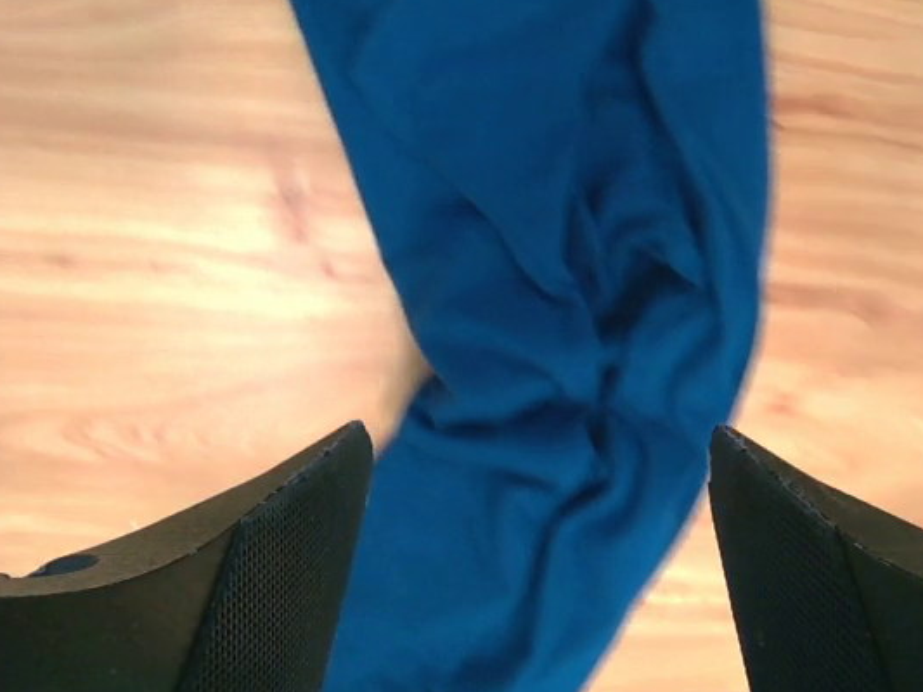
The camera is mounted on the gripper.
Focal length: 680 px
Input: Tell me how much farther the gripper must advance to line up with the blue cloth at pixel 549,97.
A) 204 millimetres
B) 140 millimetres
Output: A
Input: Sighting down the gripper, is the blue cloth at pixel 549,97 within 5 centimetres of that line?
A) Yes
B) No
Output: A
